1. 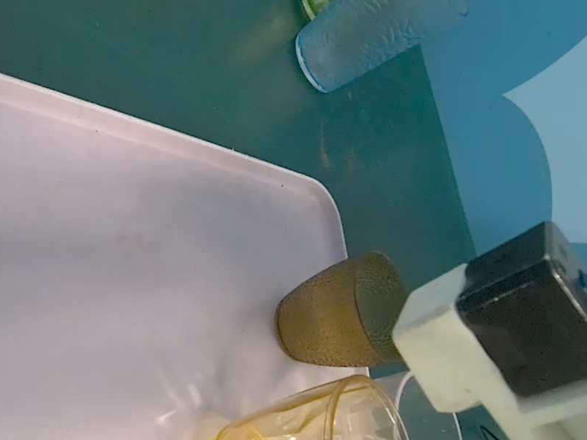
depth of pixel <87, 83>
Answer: 29.7 centimeters
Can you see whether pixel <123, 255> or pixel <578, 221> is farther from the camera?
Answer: Pixel <578, 221>
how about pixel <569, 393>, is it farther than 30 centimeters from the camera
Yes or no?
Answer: No
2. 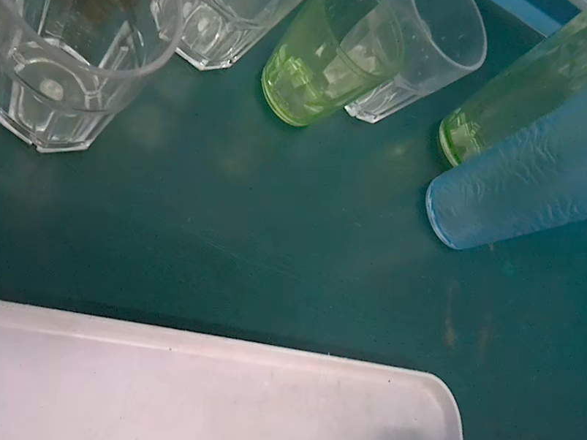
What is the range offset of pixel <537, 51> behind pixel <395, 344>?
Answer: 5.8 centimeters
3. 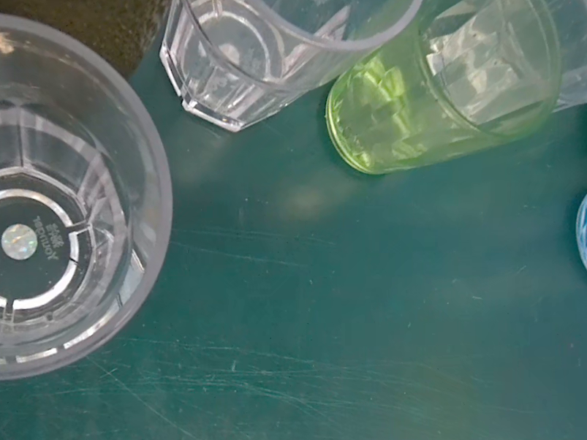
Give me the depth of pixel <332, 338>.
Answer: 24.7 centimeters
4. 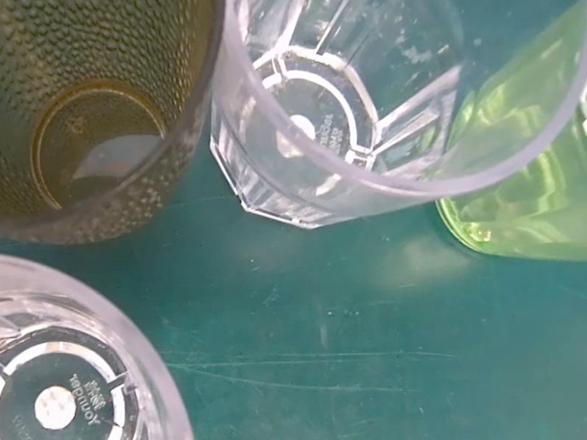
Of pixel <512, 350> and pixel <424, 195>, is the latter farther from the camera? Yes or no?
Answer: No
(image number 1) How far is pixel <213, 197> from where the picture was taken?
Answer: 35.2 centimeters
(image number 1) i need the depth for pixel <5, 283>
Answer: 21.8 centimeters
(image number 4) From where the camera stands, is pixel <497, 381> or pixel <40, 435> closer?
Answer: Pixel <40, 435>
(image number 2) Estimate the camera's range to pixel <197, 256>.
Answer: 29.8 centimeters
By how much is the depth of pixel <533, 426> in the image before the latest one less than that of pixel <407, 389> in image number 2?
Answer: 7.7 centimeters
